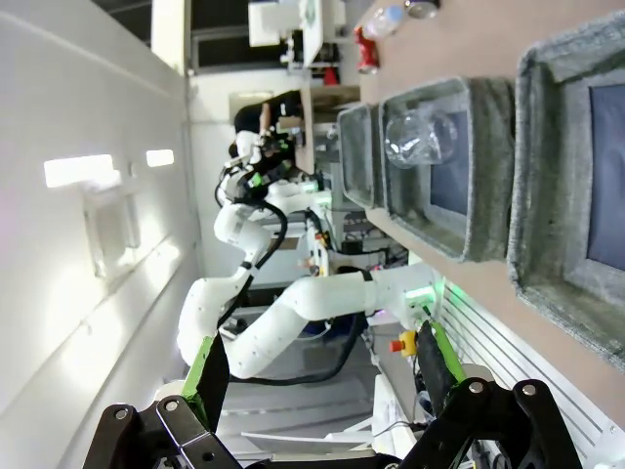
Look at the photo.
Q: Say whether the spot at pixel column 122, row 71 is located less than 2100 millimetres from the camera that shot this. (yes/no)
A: No.
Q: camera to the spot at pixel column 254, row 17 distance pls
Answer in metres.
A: ~4.273 metres.
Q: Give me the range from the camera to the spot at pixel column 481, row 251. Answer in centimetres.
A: ~38.0 centimetres.
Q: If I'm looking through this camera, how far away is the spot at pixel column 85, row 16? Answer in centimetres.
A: ~214.0 centimetres.
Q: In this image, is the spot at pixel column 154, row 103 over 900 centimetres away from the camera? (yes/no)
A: No.
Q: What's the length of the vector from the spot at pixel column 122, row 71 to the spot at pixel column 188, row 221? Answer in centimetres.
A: ~299.9 centimetres.
